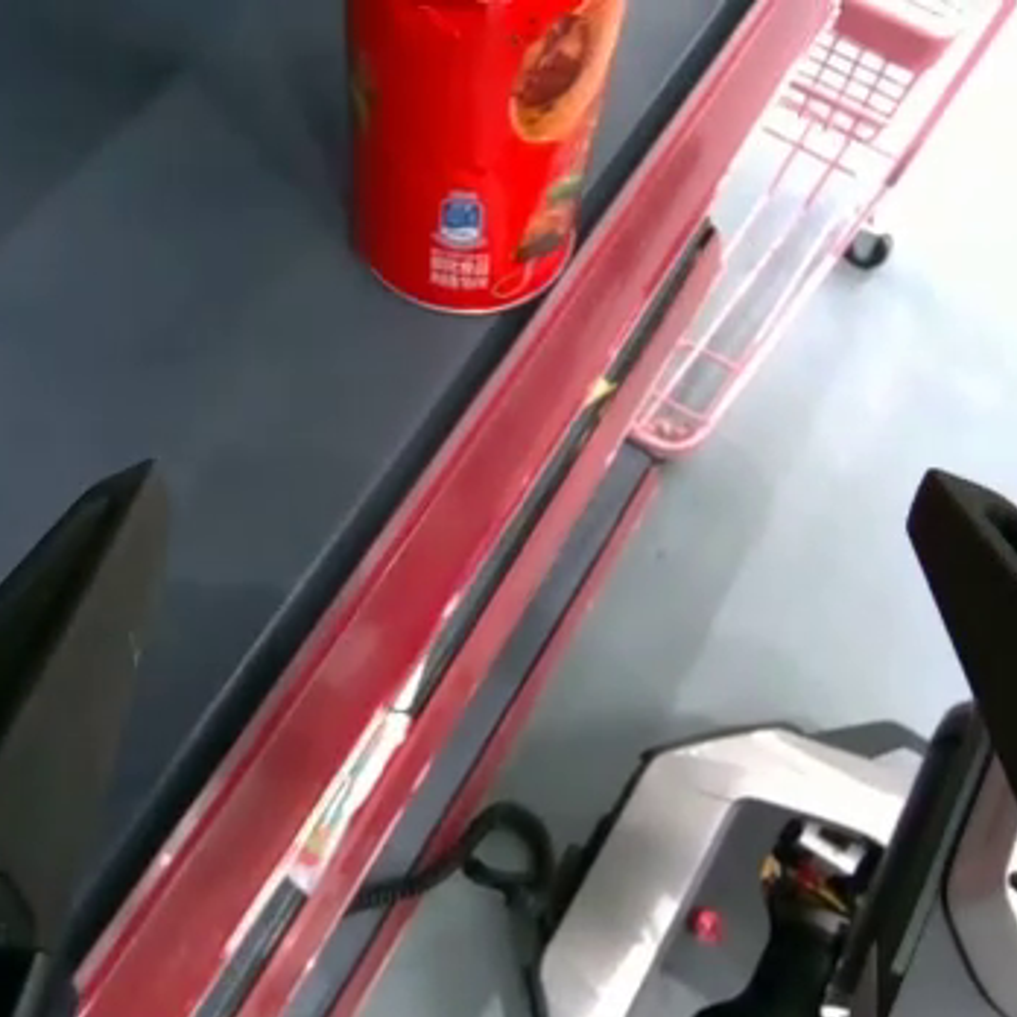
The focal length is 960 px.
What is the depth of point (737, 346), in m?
1.362
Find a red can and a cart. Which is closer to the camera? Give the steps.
Red can: at (480, 71), depth ≈ 20.9 cm
Cart: at (875, 83), depth ≈ 71.5 cm
Depths: 20.9 < 71.5
Answer: red can
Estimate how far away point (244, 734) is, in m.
0.230
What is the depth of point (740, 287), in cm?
141.3
